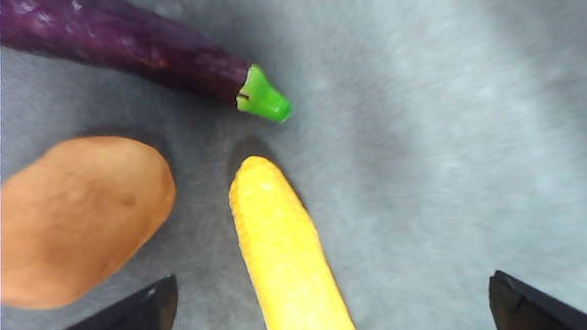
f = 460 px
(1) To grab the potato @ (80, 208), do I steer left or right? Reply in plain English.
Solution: With respect to the fingers, the potato @ (80, 208) is located on the left.
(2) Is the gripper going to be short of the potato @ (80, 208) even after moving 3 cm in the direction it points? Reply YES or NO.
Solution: YES
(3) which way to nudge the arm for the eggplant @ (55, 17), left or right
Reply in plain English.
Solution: To grasp the eggplant @ (55, 17), the jaws have to slide left.
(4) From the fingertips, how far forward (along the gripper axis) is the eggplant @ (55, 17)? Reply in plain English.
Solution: Only counting the approach direction, the eggplant @ (55, 17) is forward of the fingertip plane by 125 mm.
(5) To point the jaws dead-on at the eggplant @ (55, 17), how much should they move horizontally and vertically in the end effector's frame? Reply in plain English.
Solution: To line the gripper up with the eggplant @ (55, 17) in its own frame, it should move 134 mm left and 73 mm up.
